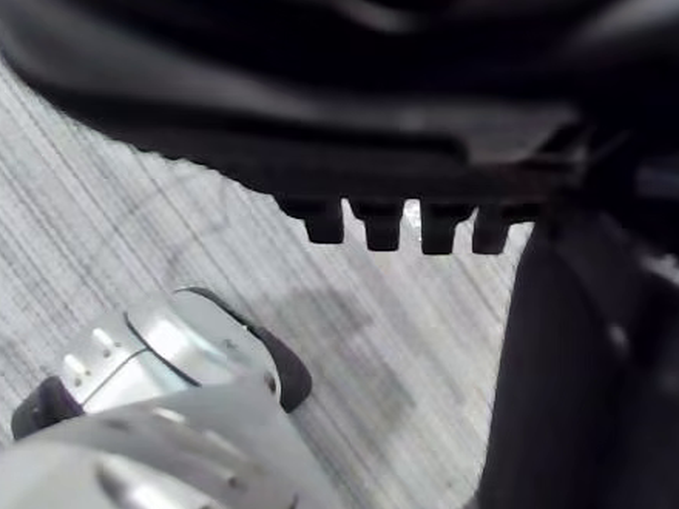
Find the distance between the point at [283, 269] and the point at [114, 165].
(A) 0.140 meters (B) 0.231 meters (C) 0.084 meters (D) 0.051 meters
(B)
The point at [65, 446] is how far from the point at [181, 483]? Use meters.
0.026 meters
I wonder if the point at [181, 483] is further away from the camera than the point at [536, 346].
(A) Yes (B) No
(A)
What is the depth value of the point at [65, 446]?
(A) 0.105 meters (B) 0.028 meters (C) 0.054 meters
(A)
